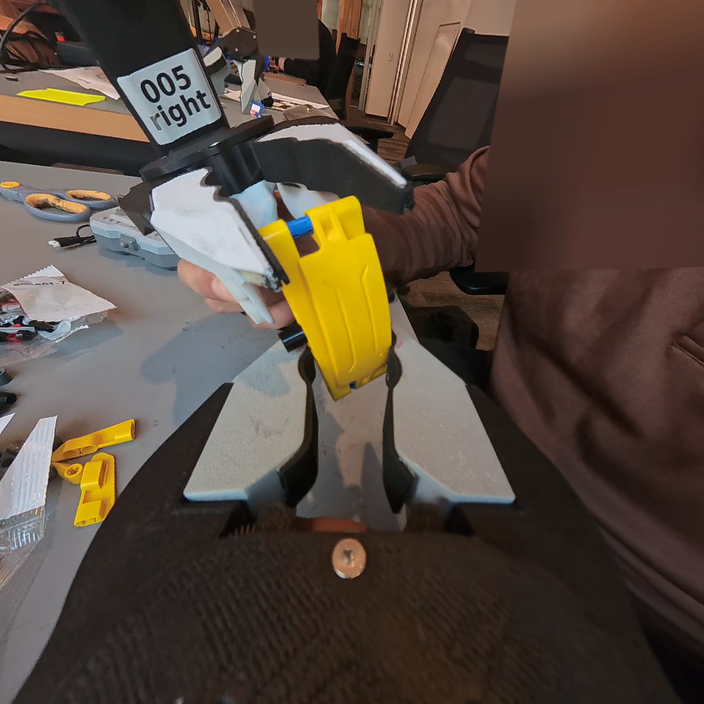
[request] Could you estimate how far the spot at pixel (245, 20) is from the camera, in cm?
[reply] 312 cm
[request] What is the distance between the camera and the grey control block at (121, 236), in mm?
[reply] 290 mm
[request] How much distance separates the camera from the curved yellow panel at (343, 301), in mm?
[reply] 93 mm
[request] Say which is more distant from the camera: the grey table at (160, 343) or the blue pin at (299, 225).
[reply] the grey table
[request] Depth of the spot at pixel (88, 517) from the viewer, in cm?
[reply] 14 cm
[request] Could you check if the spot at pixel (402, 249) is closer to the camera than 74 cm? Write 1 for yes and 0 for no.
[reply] 1
